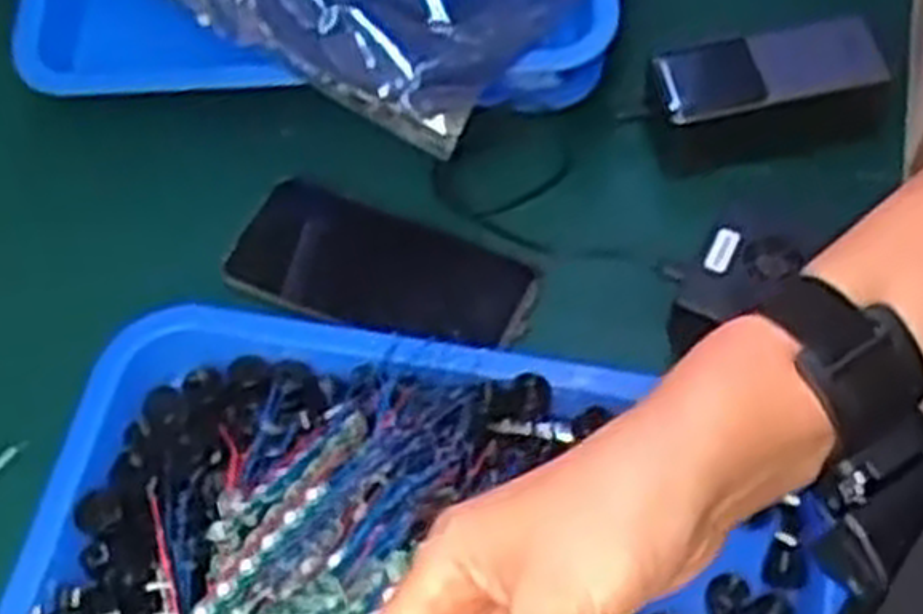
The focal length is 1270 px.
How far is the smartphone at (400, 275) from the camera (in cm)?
69.2
